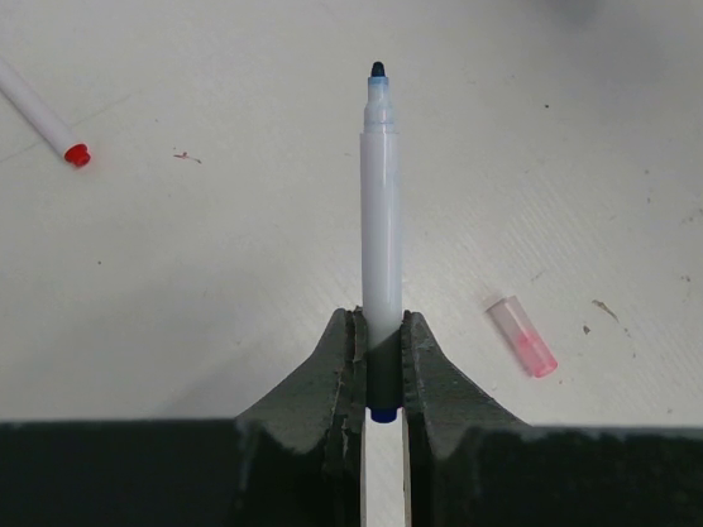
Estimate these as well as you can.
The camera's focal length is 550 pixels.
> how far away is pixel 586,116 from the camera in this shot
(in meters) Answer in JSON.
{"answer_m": 0.287}
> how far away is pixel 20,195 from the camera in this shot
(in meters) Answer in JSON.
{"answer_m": 0.226}
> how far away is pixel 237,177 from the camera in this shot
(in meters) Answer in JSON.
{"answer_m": 0.244}
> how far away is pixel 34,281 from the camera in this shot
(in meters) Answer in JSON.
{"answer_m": 0.221}
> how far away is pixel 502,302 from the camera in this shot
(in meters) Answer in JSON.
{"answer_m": 0.254}
